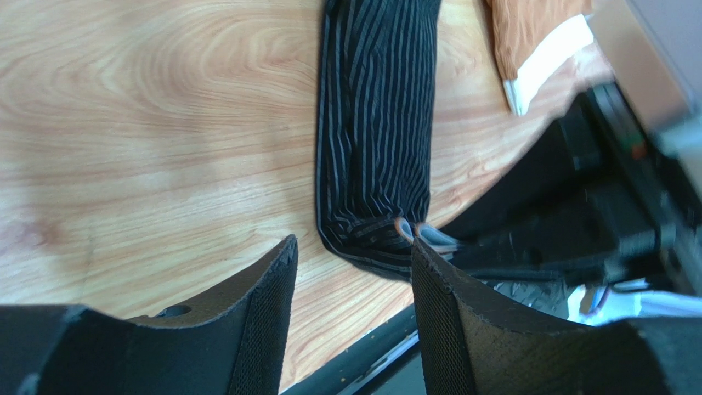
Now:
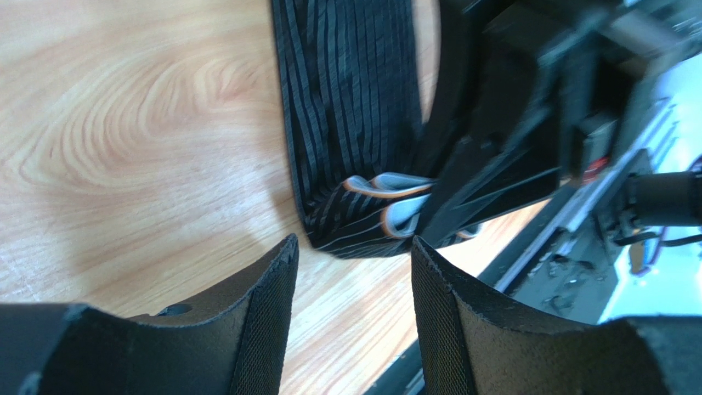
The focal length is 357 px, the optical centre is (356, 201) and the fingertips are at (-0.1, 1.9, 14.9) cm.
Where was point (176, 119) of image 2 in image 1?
[229, 69]
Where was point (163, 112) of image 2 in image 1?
[220, 60]
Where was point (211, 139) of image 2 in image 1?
[254, 93]
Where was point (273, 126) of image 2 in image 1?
[306, 96]
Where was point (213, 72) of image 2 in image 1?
[266, 38]
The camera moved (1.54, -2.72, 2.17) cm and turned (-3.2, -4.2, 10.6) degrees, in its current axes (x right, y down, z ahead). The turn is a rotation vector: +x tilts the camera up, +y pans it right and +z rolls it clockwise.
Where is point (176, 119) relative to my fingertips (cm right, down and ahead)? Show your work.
In image 1: (229, 69)
Lens distortion: small
Without the rotation = (229, 69) rotated by (3.2, 4.2, -10.6) degrees = (232, 73)
Shift in x = 232 - 176 = 56 px
Pixels from centre = 232 - 356 = -124 px
Depth = (focal length * move right - pixels from centre * move ahead) / shift = (357 * 1.54 - (-124) * 2.17) / 56 = (549.78 - (-269.08)) / 56 = 818.86 / 56 = 14.6 cm
Right of the camera = (x - centre x) * depth / focal length = (176 - 356) * 14.6 / 357 = -7.4 cm
Down from the camera = (y - centre y) * depth / focal length = (119 - 201) * 14.6 / 357 = -3.4 cm
From the fingertips = (right, down, depth) - fingertips = (-7.4, -3.4, 14.6) - (-0.1, 1.9, 14.9) = (-7.3, -5.3, -0.3) cm
Would closing now pinch that exact spot? no
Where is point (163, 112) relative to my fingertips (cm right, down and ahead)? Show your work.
In image 1: (220, 60)
Lens distortion: small
Without the rotation = (220, 60) rotated by (3.2, 4.2, -10.6) degrees = (221, 66)
Shift in x = 221 - 163 = 58 px
Pixels from centre = 221 - 356 = -135 px
Depth = (focal length * move right - pixels from centre * move ahead) / shift = (357 * 1.54 - (-135) * 2.17) / 58 = (549.78 - (-292.95)) / 58 = 842.73 / 58 = 14.5 cm
Right of the camera = (x - centre x) * depth / focal length = (163 - 356) * 14.5 / 357 = -7.8 cm
Down from the camera = (y - centre y) * depth / focal length = (112 - 201) * 14.5 / 357 = -3.6 cm
From the fingertips = (right, down, depth) - fingertips = (-7.8, -3.6, 14.5) - (-0.1, 1.9, 14.9) = (-7.7, -5.5, -0.4) cm
Would closing now pinch that exact spot? no
